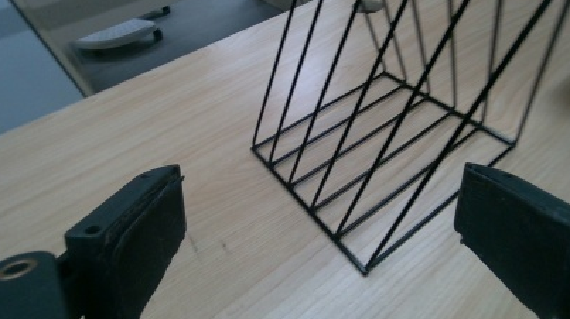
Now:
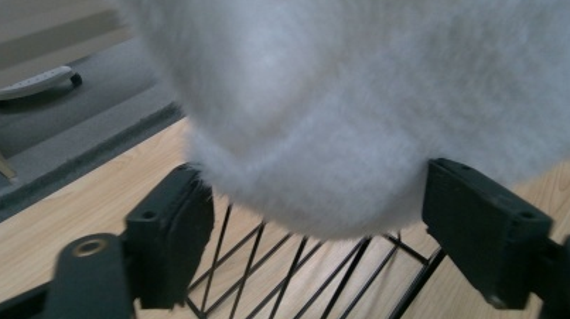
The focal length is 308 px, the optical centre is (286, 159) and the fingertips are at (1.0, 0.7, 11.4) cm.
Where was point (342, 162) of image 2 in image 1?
out of view
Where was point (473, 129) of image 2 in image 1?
out of view
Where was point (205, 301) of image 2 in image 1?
[272, 155]
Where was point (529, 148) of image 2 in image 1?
out of view
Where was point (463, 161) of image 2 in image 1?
out of view
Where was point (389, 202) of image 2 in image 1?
out of view
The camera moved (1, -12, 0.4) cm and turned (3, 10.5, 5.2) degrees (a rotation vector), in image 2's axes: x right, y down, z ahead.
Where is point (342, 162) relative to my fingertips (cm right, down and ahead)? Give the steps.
In image 1: out of view, so can't triangulate
Depth by eye ≈ 9.4 cm
Right of the camera = (x - centre x) × depth / focal length = (342 - 286) × 9.4 / 308 = 1.7 cm
Down from the camera = (y - centre y) × depth / focal length = (162 - 159) × 9.4 / 308 = 0.1 cm
Offset = (right, down, depth) - fingertips = (1.7, 0.1, 9.4) - (1.0, 0.7, 11.4) = (0.7, -0.6, -2.0) cm
Would the fingertips close on that exact spot? maybe
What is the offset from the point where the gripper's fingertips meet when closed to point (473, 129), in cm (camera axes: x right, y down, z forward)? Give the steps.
In image 1: out of view, so can't triangulate
Depth by eye ≈ 9.9 cm
Right of the camera = (x - centre x) × depth / focal length = (473 - 286) × 9.9 / 308 = 6.0 cm
Down from the camera = (y - centre y) × depth / focal length = (129 - 159) × 9.9 / 308 = -1.0 cm
Offset = (right, down, depth) - fingertips = (6.0, -1.0, 9.9) - (1.0, 0.7, 11.4) = (5.0, -1.7, -1.5) cm
Would the fingertips close on that exact spot? no
